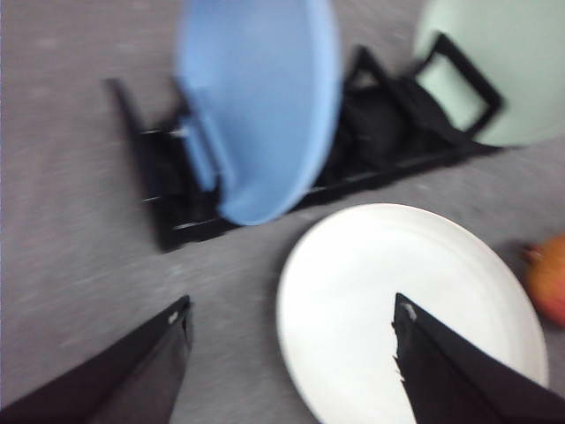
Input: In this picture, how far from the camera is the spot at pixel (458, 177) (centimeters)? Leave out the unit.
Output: 41.9
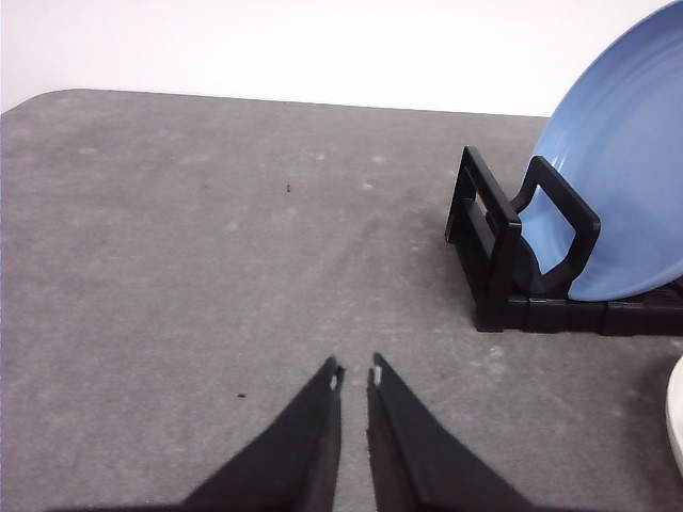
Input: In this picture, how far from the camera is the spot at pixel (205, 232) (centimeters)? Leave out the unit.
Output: 38.9
